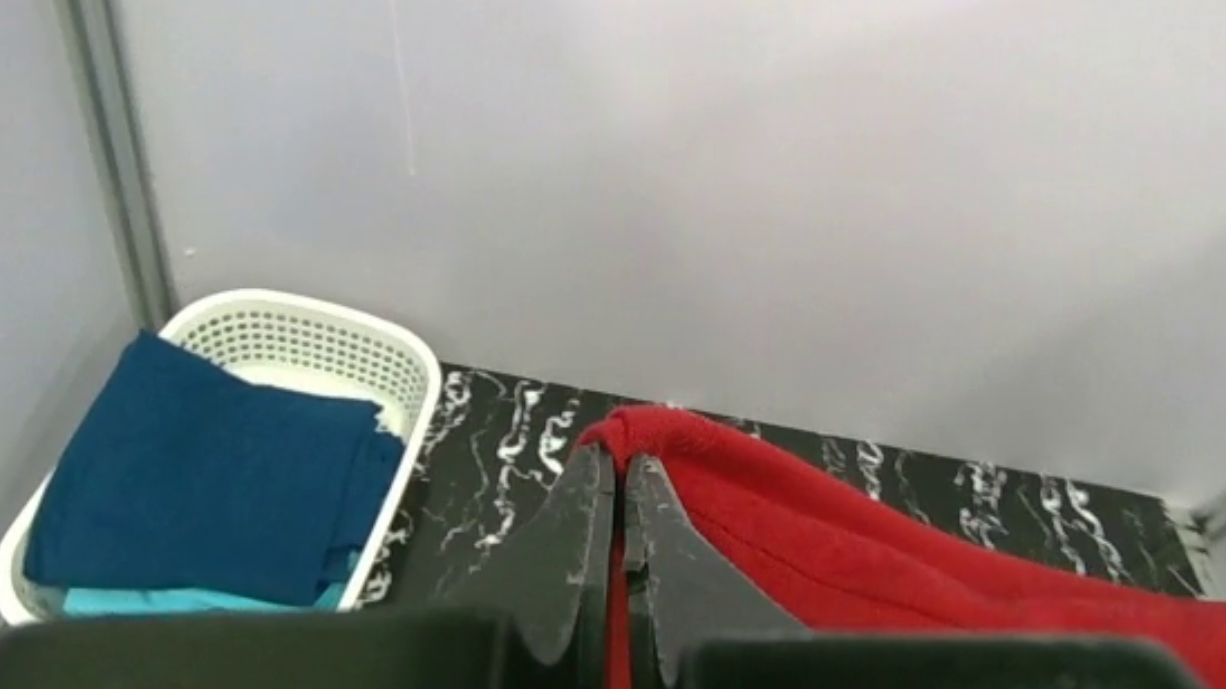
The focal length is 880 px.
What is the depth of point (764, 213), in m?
0.75
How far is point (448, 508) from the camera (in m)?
0.79
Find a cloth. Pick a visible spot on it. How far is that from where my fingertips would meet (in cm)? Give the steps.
Where the fingertips would meet: pixel (625, 477), depth ≈ 14.9 cm
Cloth: pixel (197, 477), depth ≈ 66.4 cm
Ahead = object depth - fingertip depth = 66.4 - 14.9 = 51.5 cm
Right of the fingertips ≈ -33.4 cm
Down from the fingertips ≈ 6.8 cm
Total distance = √(ahead² + right² + down²) = √(51.5² + (-33.4)² + 6.8²) = 61.8 cm
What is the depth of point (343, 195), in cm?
75.1
